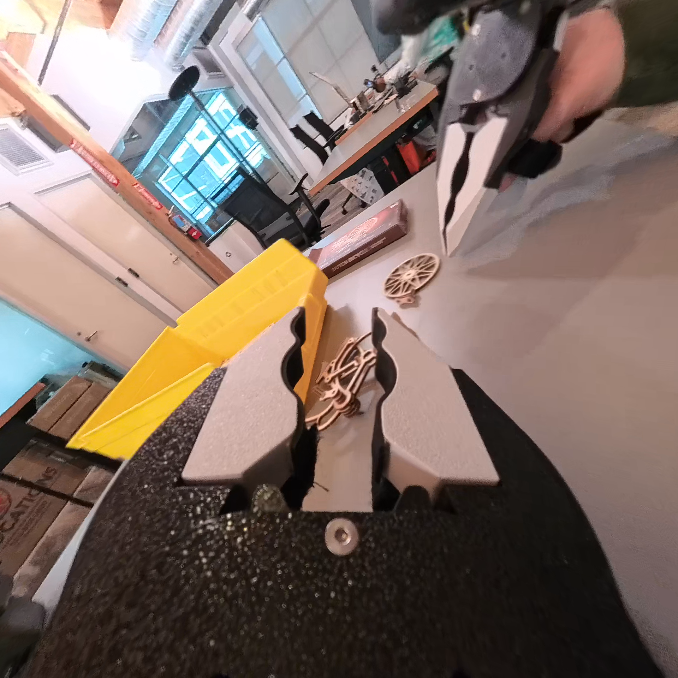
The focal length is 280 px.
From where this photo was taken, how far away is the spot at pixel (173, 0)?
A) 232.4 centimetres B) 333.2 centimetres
B
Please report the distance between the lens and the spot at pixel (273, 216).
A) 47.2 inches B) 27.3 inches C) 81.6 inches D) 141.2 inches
C
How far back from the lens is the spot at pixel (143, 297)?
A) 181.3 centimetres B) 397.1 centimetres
B
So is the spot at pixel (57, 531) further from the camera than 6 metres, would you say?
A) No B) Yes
A
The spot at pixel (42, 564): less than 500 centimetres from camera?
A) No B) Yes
B
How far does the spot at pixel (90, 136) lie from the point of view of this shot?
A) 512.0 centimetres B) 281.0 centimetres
B
